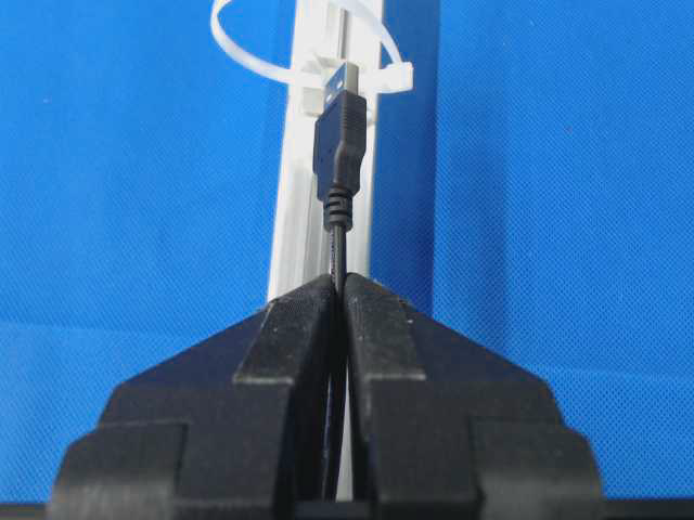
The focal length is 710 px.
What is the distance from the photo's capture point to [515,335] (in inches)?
9.06

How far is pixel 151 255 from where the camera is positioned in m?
0.237

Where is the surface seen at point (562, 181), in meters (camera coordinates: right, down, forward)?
(0.077, -0.031, 0.248)

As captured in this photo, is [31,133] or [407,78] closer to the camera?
[407,78]

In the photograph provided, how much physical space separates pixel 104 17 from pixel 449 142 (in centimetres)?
13.8

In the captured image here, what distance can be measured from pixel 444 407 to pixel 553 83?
0.213 metres

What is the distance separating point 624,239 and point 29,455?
0.205 metres

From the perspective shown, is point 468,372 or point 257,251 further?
point 257,251

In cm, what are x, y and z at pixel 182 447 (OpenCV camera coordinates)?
(-1.6, 1.7, 6.9)

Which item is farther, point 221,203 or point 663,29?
point 663,29

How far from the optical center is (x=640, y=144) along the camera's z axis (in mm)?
253

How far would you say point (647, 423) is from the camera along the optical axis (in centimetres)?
22.2

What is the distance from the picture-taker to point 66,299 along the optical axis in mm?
231

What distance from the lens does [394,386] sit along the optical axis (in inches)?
3.19

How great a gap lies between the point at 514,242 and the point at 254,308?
9.1 centimetres

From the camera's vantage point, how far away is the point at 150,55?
0.262 m

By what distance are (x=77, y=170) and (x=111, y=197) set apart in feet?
0.054

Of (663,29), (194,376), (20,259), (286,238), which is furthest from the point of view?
(663,29)

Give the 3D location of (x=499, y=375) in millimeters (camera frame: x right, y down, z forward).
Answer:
(19, 13, 85)

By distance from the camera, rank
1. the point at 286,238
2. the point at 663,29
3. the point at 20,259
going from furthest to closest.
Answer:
the point at 663,29, the point at 20,259, the point at 286,238

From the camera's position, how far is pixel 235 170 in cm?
24.8

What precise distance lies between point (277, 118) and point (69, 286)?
92 millimetres

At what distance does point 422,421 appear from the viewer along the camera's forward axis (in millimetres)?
74
